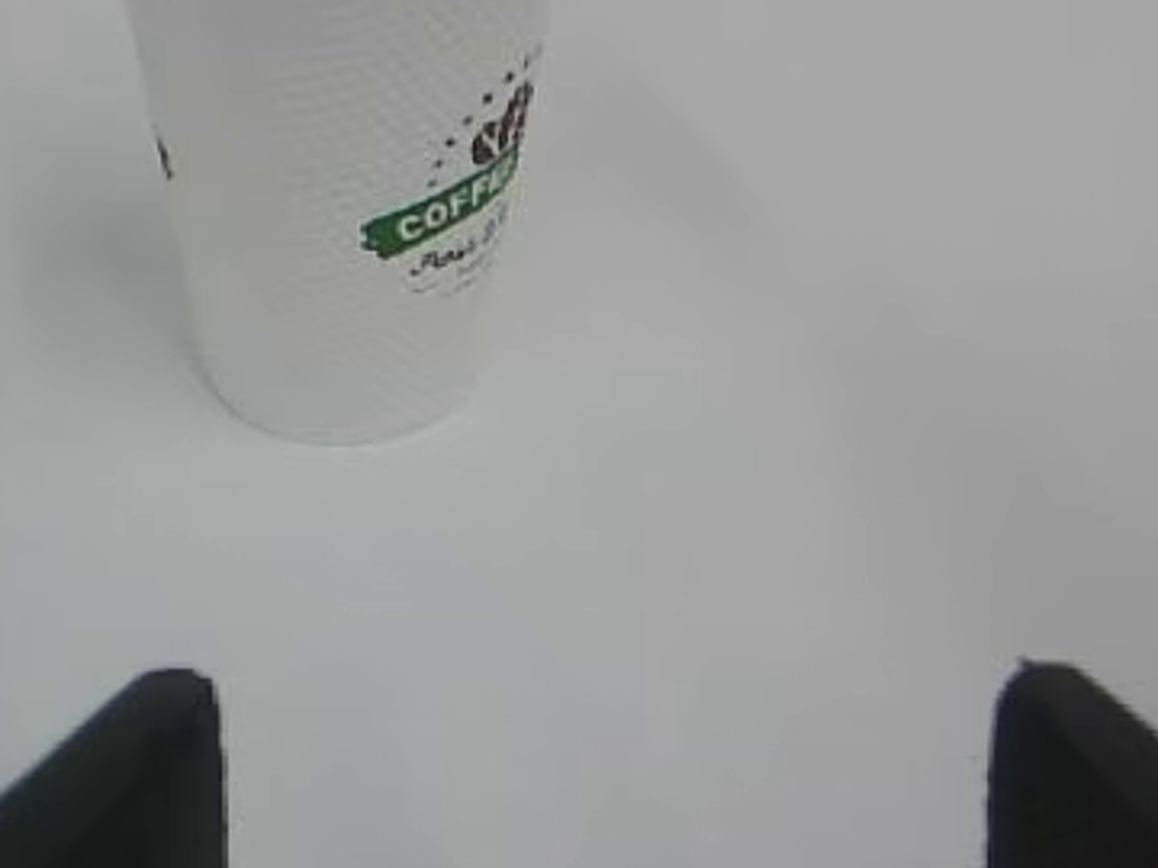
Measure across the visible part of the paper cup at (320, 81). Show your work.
Actual span: about 6.8 cm
Edge pixels: (154, 119), (540, 32)
Span in pixels = sqrt((540 - 154)^2 + (119 - 32)^2) = 396 px
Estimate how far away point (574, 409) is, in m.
0.335
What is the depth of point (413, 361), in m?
0.309
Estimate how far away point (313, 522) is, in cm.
30.3
